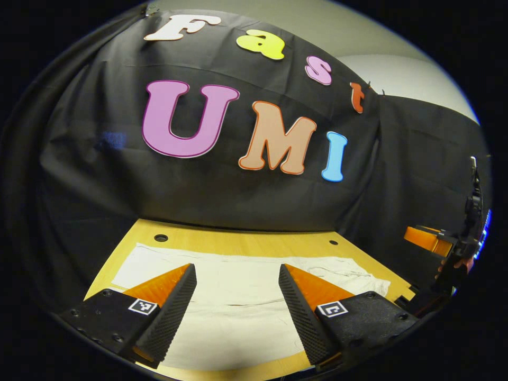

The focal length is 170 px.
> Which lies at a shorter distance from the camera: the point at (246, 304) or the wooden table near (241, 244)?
point at (246, 304)
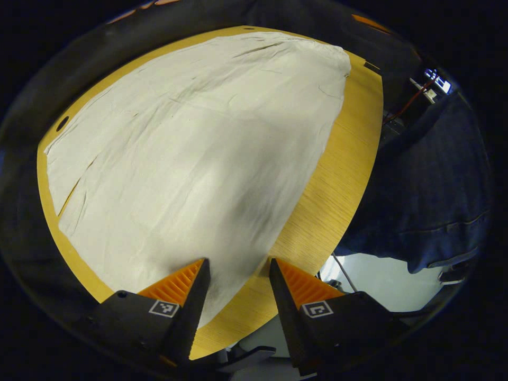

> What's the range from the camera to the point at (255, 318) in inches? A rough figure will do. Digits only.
5
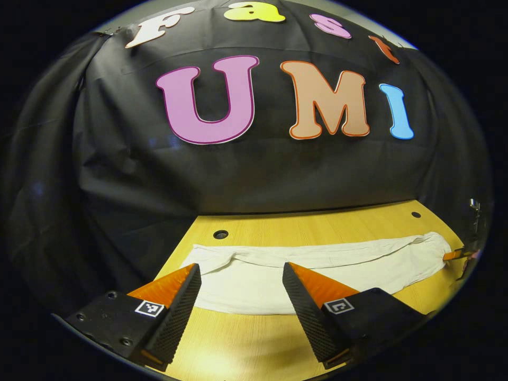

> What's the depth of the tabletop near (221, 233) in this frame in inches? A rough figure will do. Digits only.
23
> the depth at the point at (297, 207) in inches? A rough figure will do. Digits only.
25
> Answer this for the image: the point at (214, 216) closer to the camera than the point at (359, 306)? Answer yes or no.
No
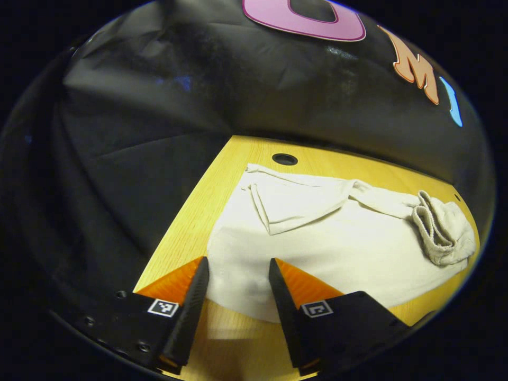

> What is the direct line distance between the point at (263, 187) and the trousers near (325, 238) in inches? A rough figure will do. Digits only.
4
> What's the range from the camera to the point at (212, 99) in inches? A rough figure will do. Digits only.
14
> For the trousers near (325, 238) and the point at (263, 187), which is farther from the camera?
point at (263, 187)
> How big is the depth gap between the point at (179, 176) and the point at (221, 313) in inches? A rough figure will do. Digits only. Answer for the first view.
11
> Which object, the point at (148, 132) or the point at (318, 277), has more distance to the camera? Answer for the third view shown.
point at (148, 132)
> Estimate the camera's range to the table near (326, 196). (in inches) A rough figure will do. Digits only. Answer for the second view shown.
6
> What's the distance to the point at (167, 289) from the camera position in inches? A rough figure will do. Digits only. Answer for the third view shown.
3
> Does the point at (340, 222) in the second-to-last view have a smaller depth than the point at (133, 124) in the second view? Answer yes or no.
No
